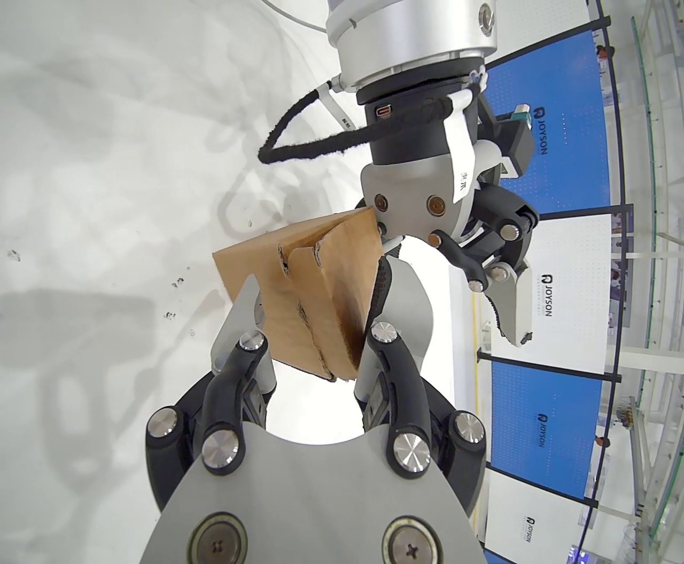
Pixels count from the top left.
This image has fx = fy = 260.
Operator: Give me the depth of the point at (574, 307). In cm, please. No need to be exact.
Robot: About 205 centimetres from the camera.
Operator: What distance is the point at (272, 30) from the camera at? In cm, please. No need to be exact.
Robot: The point at (272, 30) sits about 20 centimetres away.
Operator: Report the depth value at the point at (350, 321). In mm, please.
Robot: 130 millimetres from the camera.
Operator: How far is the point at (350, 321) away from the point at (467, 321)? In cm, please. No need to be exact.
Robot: Looks like 270 centimetres.
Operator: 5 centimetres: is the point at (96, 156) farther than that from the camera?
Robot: Yes
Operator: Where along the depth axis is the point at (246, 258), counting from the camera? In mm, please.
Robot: Looks like 145 millimetres.
